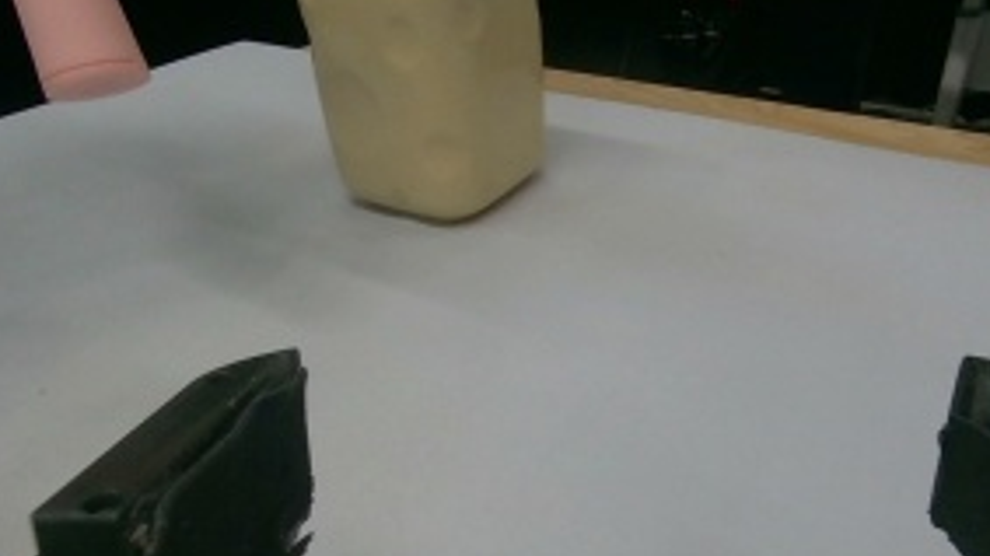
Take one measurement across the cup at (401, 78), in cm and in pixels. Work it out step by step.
True span ~ 9.9 cm
Edge pixels: (321, 84), (544, 68)
Apparent span = sqrt((544 - 321)**2 + (84 - 68)**2) = 224 px
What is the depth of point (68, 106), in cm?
52.8
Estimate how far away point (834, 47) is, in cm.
160.3
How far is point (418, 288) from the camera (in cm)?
30.5
